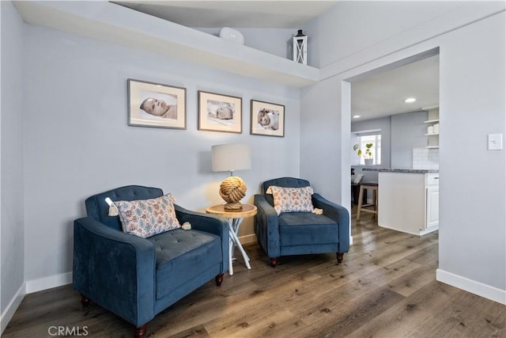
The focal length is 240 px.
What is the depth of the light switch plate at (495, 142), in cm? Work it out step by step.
Opposite edges: (495, 133), (495, 150)
Real size ≈ 12.2 cm
Size in pixels = 150 − 133 = 17 px
Distance from the camera = focal length × real size ÷ size in pixels = 240 × 12.2 ÷ 17 = 172.2 cm
